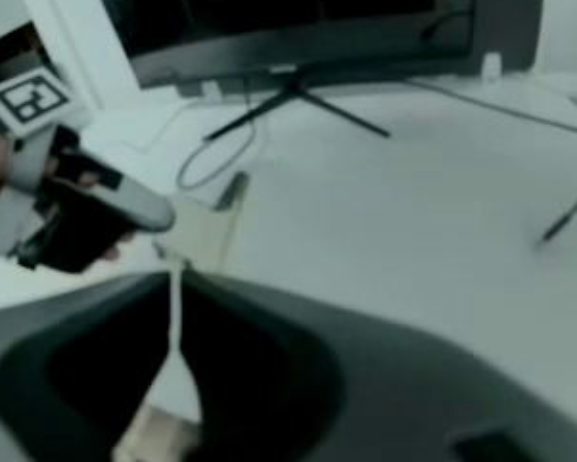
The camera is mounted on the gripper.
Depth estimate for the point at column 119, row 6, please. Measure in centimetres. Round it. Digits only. 34
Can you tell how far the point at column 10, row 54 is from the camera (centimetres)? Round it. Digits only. 70
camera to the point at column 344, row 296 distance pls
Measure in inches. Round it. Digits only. 13
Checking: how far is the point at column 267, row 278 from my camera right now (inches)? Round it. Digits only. 14
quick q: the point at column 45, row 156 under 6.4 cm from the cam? No
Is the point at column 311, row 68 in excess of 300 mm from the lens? Yes
